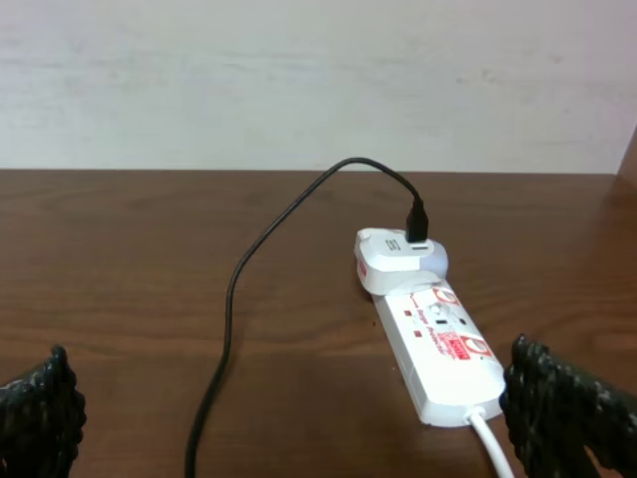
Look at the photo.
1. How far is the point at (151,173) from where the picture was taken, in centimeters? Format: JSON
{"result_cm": 58.8}
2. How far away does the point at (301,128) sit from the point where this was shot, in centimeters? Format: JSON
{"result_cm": 59.8}
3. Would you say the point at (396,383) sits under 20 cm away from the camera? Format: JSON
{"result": false}
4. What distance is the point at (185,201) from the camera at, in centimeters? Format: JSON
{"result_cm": 52.5}
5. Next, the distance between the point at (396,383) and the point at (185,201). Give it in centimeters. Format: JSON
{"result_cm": 34.2}
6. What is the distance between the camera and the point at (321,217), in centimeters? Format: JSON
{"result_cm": 51.5}
